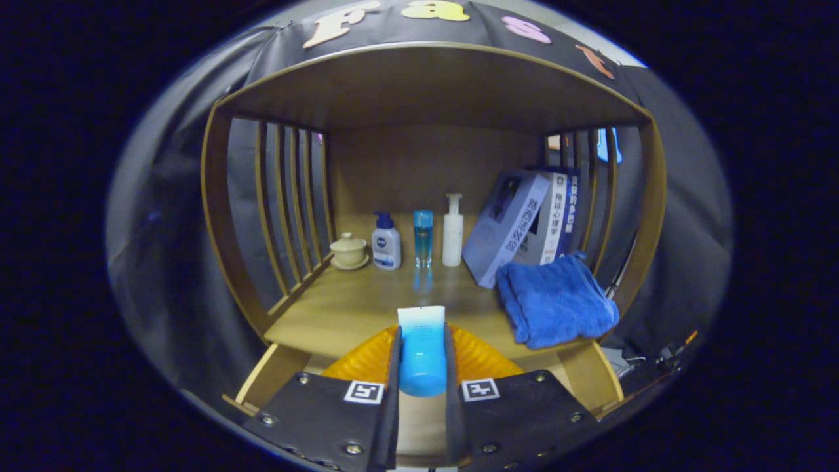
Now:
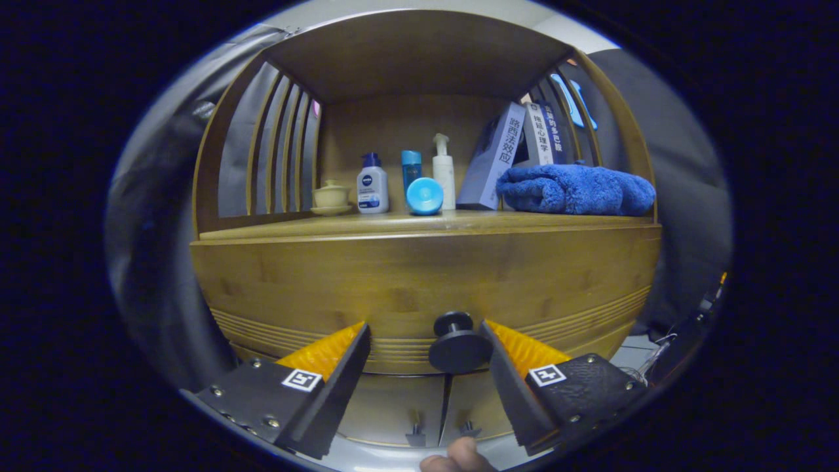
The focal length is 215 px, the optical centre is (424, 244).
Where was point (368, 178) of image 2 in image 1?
[382, 241]
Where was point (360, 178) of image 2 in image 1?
[375, 238]
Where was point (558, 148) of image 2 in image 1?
[568, 229]
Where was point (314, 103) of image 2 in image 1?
[315, 137]
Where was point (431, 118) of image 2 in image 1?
[447, 159]
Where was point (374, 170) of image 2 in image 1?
[388, 233]
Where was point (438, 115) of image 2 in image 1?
[454, 154]
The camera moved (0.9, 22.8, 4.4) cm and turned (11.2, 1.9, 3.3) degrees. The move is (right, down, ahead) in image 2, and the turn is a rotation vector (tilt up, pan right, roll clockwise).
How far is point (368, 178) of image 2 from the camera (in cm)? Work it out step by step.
Match in image 1: (382, 241)
Lens distortion: too large to triangulate
Estimated depth ~ 38.8 cm
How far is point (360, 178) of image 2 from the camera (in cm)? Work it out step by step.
Match in image 1: (375, 238)
Lens distortion: too large to triangulate
Estimated depth ~ 39.5 cm
